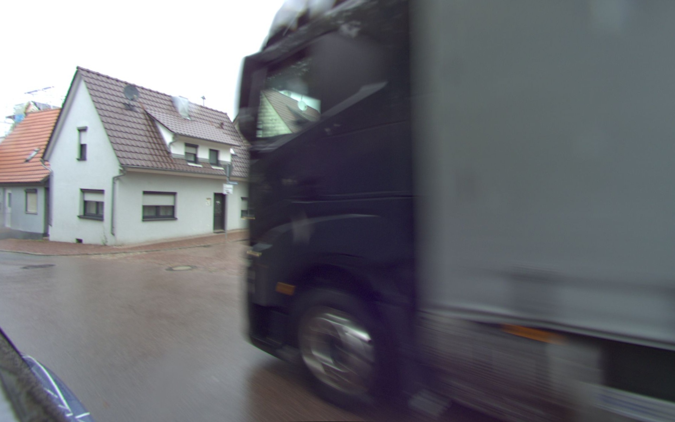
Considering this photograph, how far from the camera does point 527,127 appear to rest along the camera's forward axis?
173 centimetres

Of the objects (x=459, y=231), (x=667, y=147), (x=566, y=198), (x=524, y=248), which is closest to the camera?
(x=667, y=147)

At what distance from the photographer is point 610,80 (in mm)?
1458

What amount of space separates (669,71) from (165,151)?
54.8 feet

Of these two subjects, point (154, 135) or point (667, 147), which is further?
point (154, 135)

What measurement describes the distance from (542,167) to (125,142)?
15.6m

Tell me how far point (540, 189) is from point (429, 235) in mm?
635

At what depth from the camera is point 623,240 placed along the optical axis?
1.42 m

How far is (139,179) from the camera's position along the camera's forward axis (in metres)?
14.4

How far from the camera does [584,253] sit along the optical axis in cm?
151

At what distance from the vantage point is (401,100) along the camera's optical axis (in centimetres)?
219

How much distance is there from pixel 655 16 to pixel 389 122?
1.27m

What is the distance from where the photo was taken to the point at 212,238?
662 inches

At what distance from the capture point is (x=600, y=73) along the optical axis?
1466mm

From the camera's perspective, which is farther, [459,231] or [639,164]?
[459,231]

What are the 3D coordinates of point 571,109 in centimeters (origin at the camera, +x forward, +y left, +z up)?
(155, -106, 43)

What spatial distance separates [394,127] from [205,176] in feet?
53.2

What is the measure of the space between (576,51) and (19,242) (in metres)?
22.3

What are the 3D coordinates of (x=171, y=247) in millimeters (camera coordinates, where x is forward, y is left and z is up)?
(13852, 6337, -1453)

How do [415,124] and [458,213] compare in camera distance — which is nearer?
[458,213]

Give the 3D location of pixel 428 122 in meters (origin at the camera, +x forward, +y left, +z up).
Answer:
(2.07, -0.57, 0.50)

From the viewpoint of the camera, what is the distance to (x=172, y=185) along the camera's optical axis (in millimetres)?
15726

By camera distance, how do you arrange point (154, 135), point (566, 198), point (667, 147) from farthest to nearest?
point (154, 135)
point (566, 198)
point (667, 147)
